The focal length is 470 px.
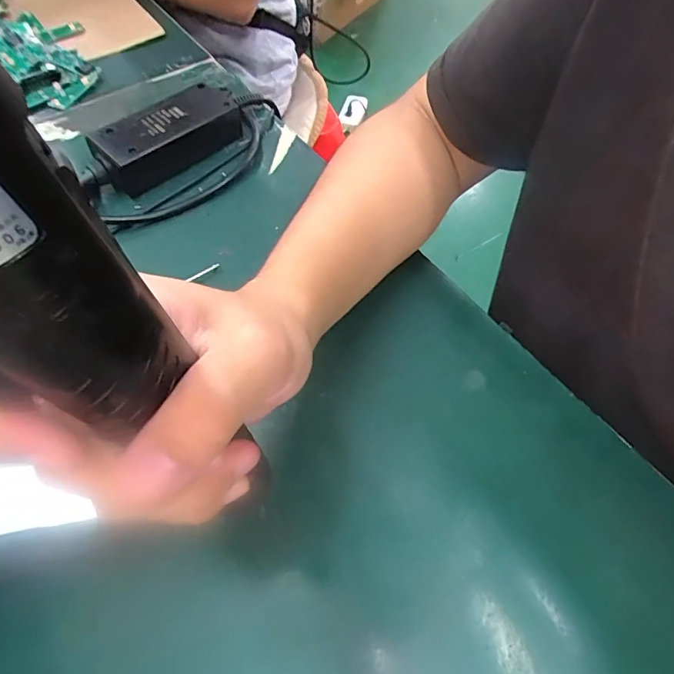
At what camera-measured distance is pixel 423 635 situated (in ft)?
0.75

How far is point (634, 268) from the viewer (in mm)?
268

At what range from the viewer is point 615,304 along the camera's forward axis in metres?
0.29

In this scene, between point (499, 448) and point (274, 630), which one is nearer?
point (274, 630)

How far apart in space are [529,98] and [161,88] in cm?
35.9

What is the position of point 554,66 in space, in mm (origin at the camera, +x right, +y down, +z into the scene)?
(119, -149, 257)

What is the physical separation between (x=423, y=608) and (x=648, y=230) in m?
0.23

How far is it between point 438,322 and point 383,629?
0.18m

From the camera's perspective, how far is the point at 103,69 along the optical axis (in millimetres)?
466

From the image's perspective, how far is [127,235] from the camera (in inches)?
13.94

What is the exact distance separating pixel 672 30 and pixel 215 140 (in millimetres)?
319

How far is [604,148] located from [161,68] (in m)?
0.42

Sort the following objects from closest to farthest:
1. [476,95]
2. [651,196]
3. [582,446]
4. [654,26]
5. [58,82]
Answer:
1. [654,26]
2. [651,196]
3. [582,446]
4. [476,95]
5. [58,82]

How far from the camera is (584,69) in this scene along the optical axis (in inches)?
9.71

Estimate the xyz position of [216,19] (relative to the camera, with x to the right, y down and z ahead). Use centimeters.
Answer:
(-15.7, -41.3, 61.3)

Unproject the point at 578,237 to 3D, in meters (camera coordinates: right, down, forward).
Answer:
(0.155, -0.064, 0.298)

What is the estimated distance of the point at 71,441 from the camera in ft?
0.40

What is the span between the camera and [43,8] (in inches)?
24.48

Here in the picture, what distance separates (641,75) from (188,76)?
0.41 m

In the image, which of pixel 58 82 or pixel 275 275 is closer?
pixel 275 275

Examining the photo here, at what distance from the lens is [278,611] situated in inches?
9.19

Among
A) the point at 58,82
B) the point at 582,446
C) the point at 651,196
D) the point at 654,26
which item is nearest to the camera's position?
the point at 654,26

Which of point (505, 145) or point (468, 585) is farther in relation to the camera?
point (505, 145)
